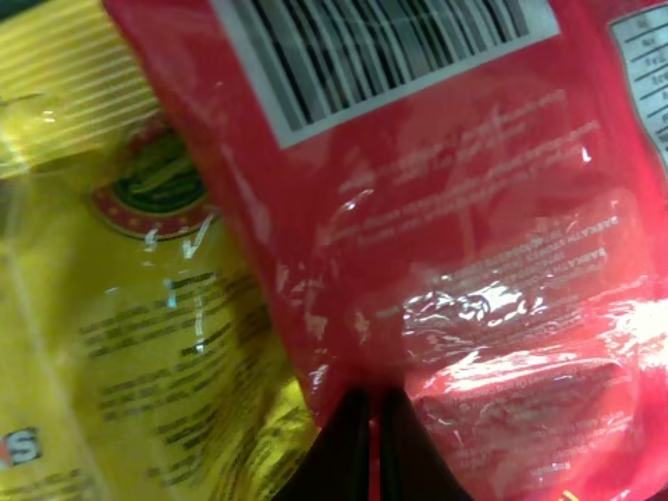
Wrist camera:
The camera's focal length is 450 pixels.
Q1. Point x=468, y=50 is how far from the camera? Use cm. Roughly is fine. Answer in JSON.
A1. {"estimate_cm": 7}

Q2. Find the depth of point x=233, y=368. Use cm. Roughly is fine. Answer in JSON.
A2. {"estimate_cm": 9}

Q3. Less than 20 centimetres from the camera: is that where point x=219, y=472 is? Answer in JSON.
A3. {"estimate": true}

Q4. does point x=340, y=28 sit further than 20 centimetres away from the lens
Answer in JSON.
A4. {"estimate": false}

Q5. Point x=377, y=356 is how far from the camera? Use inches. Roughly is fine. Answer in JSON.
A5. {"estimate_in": 3}

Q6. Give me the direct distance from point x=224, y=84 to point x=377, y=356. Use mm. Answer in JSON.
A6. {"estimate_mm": 55}

